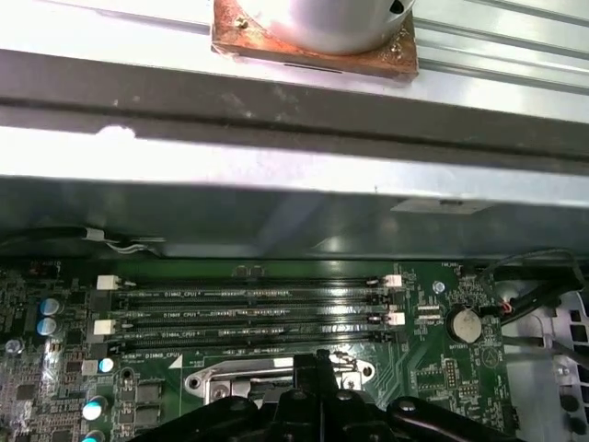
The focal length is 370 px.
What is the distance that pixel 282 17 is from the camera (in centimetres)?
24.3

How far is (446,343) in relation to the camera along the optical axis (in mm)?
222

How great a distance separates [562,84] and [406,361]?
0.293 m

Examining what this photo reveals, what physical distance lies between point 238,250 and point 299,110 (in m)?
0.130

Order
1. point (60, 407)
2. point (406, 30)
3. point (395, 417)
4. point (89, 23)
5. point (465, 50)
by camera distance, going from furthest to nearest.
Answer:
point (465, 50)
point (406, 30)
point (89, 23)
point (60, 407)
point (395, 417)

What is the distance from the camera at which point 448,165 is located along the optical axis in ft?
0.219

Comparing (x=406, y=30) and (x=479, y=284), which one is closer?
(x=479, y=284)

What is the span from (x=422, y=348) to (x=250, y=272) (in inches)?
4.44

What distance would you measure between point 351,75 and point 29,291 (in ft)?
0.806

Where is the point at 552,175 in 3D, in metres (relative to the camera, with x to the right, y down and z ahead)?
(0.052, -0.010, 0.072)

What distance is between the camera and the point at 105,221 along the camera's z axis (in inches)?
5.08

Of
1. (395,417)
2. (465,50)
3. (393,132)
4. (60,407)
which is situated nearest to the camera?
(393,132)

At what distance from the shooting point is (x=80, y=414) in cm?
16.9

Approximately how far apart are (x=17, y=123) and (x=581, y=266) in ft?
1.062

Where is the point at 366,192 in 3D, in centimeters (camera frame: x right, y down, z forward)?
(1.3, -0.5, 6.2)

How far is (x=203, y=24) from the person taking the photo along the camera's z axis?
0.254 meters

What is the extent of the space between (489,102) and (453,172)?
28.5cm

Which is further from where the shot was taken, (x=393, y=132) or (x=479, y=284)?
(x=479, y=284)

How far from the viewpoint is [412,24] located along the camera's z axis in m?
0.288

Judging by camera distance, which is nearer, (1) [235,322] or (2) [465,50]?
(1) [235,322]

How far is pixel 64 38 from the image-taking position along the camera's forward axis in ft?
0.749

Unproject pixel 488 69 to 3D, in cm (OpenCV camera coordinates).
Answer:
(16.6, -13.2, 30.7)

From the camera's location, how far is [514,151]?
0.070 metres
